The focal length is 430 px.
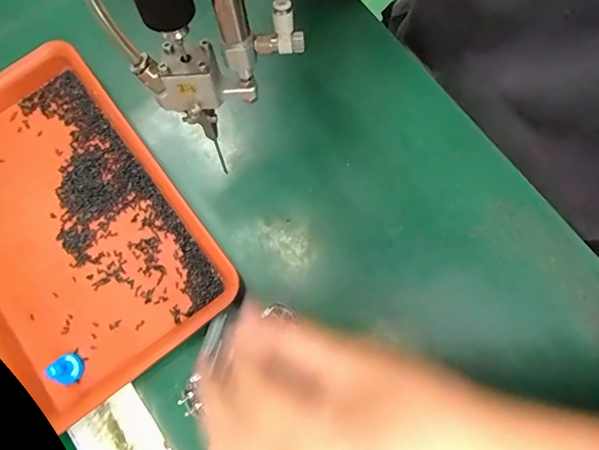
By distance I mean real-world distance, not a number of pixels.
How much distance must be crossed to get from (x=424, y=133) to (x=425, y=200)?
0.166ft

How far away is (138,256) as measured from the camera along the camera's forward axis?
0.982ft

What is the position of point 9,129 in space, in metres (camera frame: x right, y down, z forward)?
(-0.218, -0.072, 0.326)

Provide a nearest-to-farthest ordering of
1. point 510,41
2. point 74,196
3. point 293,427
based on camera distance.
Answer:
point 293,427 < point 510,41 < point 74,196

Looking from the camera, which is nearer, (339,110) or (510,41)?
(510,41)

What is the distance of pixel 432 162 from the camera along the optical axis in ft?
1.027

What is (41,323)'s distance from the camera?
29.2 centimetres

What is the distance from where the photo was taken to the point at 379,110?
324 millimetres

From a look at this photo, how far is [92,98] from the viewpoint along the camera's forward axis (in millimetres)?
327

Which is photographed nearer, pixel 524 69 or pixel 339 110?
pixel 524 69

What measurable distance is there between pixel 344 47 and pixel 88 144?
8.00 inches

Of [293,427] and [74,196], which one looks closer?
[293,427]

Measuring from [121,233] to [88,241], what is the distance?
24 millimetres

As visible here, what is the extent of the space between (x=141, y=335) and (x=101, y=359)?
0.099 ft

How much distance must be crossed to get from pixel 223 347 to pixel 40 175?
0.686 ft

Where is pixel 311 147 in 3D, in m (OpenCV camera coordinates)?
(0.009, -0.059, 0.330)

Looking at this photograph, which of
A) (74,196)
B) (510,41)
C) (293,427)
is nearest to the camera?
(293,427)

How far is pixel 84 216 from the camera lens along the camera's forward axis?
30.7cm

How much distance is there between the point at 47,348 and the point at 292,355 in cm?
19.1

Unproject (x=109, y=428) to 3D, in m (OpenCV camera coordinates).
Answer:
(-0.122, 0.130, 0.277)

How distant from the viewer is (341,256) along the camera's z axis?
1.017 ft

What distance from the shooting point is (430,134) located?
31.6 centimetres

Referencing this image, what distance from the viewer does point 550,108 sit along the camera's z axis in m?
0.277
